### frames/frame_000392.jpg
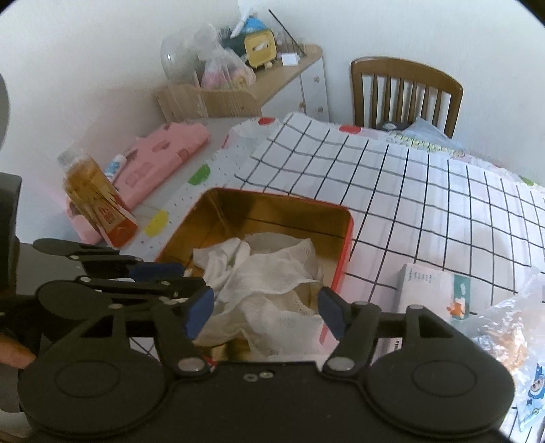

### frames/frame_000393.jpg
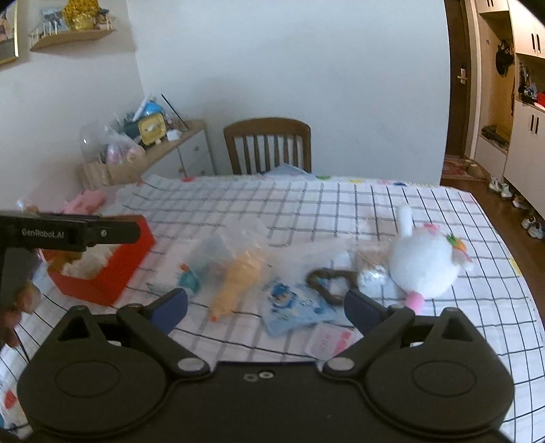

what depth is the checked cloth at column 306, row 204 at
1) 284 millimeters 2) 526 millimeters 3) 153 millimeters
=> 2)
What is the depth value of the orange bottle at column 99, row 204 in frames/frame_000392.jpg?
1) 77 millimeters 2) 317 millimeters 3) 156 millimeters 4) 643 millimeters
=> 2)
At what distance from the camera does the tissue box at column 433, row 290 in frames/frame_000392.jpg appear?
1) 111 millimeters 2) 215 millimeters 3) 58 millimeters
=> 2)
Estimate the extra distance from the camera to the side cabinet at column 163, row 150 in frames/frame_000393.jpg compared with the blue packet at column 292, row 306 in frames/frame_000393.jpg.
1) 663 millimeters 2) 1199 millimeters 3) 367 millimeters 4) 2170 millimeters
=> 1)
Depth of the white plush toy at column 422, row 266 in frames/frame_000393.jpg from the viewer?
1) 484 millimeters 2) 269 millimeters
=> 2)
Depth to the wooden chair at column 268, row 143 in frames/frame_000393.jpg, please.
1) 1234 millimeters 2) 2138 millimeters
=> 1)
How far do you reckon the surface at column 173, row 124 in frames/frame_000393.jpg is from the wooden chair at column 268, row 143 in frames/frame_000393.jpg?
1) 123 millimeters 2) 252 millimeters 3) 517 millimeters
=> 3)
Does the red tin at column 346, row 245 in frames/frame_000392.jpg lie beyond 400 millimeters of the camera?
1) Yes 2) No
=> 2)
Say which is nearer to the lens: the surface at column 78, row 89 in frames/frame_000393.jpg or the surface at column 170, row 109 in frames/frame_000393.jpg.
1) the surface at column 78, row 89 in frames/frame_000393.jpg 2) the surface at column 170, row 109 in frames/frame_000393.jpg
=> 1)
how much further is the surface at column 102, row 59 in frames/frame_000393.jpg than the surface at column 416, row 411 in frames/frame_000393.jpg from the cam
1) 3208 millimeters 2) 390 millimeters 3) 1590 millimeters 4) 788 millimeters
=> 4)
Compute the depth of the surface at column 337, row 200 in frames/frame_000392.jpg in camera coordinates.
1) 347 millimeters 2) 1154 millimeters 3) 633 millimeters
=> 1)
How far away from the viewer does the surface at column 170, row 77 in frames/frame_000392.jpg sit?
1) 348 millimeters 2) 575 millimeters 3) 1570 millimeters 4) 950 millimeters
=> 2)
